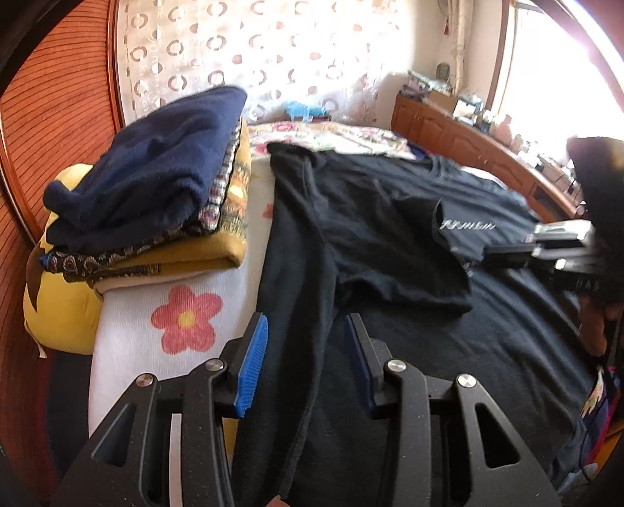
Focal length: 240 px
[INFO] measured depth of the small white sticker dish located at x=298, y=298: no small white sticker dish visible
[INFO] dist point x=301, y=187 to point x=339, y=330: 144 mm
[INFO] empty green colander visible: false
[INFO] point x=316, y=459 camera depth: 95 mm
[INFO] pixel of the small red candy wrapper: not in view
